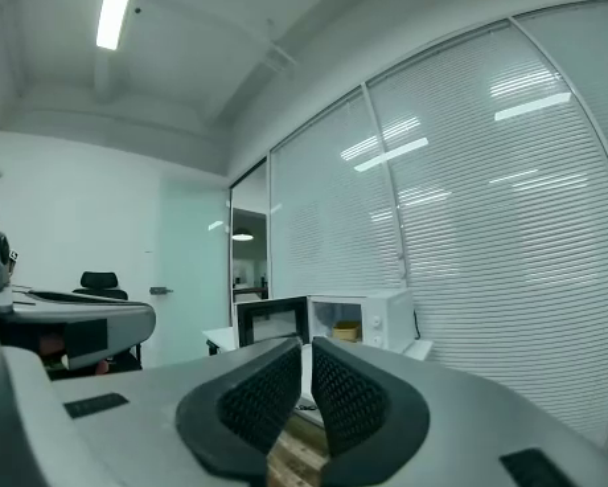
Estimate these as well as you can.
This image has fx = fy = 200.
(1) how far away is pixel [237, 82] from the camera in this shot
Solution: 2.1 m
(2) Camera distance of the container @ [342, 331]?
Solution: 0.9 m
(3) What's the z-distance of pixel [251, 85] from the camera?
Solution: 2.2 m
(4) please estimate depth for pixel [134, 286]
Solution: 1.7 m
